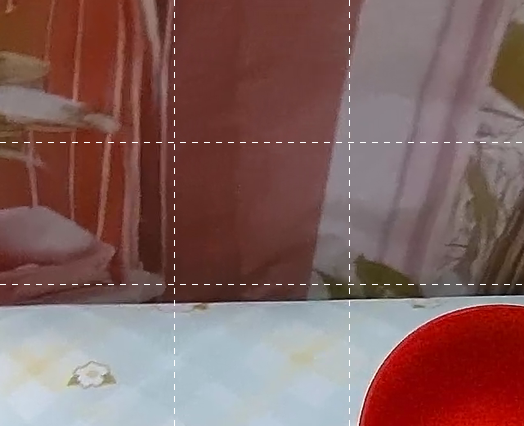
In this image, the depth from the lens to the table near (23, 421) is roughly 29.9 cm.
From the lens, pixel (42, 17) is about 34.3 cm away.
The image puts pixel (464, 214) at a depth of 44.4 cm.
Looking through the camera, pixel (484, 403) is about 20.0 cm away.
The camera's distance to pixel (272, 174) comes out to 42.4 cm.
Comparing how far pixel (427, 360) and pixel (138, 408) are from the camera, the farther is pixel (138, 408).
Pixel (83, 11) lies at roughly 34.4 cm from the camera.
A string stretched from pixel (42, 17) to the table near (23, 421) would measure 23.1 cm.
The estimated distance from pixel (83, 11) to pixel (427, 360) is 28.2 cm.
